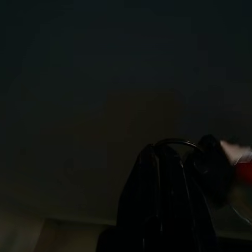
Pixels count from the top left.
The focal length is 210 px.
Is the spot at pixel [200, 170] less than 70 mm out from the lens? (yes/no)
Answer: No
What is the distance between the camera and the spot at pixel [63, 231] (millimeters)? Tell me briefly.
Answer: The spot at pixel [63, 231] sits 872 mm from the camera.
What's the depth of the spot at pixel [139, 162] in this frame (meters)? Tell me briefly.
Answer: Seen from the camera, the spot at pixel [139, 162] lies at a depth of 0.089 m.
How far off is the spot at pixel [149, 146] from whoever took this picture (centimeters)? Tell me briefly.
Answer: The spot at pixel [149, 146] has a depth from the camera of 10.2 cm.
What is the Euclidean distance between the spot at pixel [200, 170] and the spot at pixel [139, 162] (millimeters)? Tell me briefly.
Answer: Between the spot at pixel [200, 170] and the spot at pixel [139, 162], the distance is 31 mm.
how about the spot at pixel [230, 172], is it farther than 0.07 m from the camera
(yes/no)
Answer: Yes
